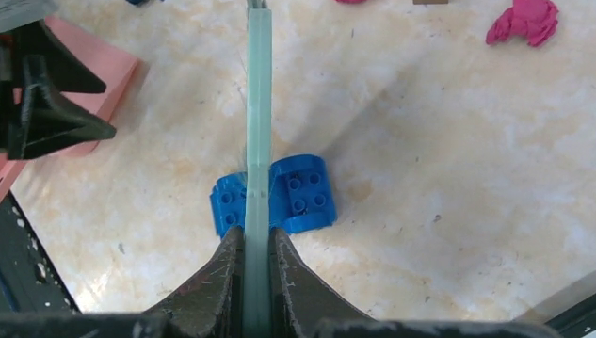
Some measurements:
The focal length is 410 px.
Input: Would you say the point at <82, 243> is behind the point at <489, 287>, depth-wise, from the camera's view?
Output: yes
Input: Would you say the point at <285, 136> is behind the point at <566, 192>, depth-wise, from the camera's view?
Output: yes
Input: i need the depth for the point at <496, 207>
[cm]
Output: Roughly 28.2 centimeters.
